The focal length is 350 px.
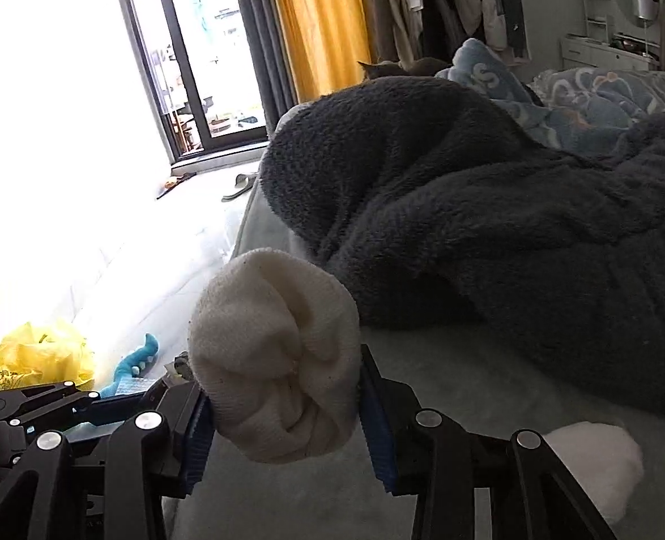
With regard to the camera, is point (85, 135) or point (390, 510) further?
point (85, 135)

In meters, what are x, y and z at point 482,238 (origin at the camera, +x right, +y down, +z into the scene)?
(0.089, -0.018, 0.191)

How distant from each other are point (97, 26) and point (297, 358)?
205.6 centimetres

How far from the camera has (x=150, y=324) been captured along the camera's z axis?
966 mm

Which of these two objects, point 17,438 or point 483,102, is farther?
point 483,102

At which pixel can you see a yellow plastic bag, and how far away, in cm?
[38, 351], 67.7 cm

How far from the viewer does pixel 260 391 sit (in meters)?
0.088

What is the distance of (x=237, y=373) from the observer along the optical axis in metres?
0.084

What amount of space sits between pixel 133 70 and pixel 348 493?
7.366ft

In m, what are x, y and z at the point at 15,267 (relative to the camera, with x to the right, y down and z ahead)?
(-1.009, -0.002, 0.770)

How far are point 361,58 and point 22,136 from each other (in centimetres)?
159.3

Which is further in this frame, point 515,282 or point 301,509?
point 515,282

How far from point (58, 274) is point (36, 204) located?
10.81 inches

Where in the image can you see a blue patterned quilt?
(590, 103)

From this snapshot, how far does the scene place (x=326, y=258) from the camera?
31.3 centimetres

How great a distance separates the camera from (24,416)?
130mm

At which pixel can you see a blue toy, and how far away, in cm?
(136, 356), 81.2 cm

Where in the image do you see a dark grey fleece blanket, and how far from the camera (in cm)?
[544,232], 19.1 cm

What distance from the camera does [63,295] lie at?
993 mm

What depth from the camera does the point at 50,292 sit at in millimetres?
925

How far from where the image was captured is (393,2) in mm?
1202
